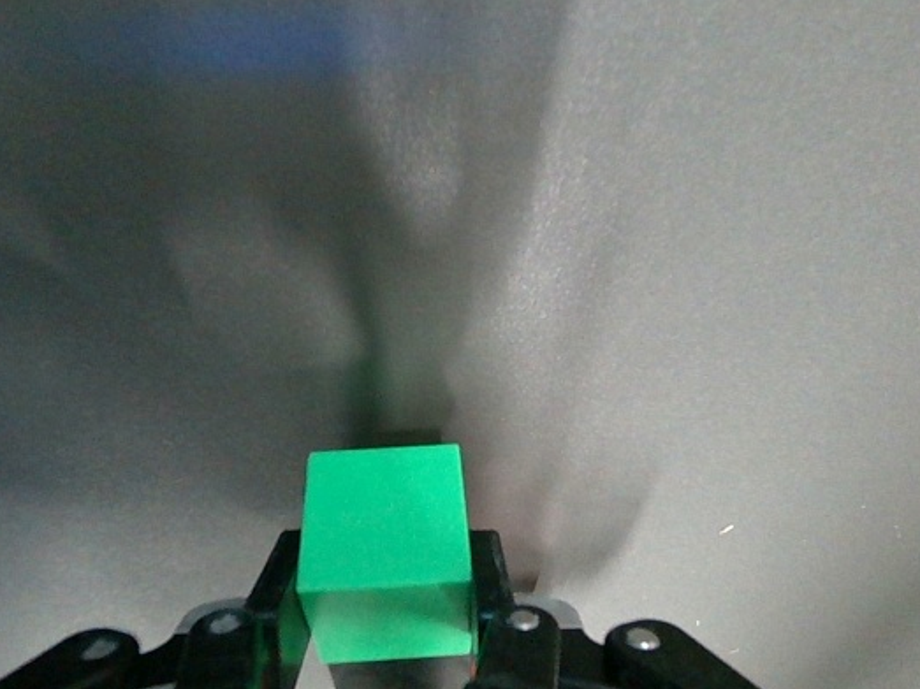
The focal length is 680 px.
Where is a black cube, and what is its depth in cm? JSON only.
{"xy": [394, 681], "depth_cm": 15.5}
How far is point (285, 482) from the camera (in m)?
0.178
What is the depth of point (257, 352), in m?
0.148
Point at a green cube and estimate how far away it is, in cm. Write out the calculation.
Location: (387, 545)
Edges: (378, 448), (388, 659)
Apparent span = √((388 − 378)² + (659 − 448)²) = 211 px
Physical span ≈ 4.4 cm
Depth = focal length × physical span ÷ apparent span = 680 × 4.4 ÷ 211 = 14.2 cm
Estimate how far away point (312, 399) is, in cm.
15.9
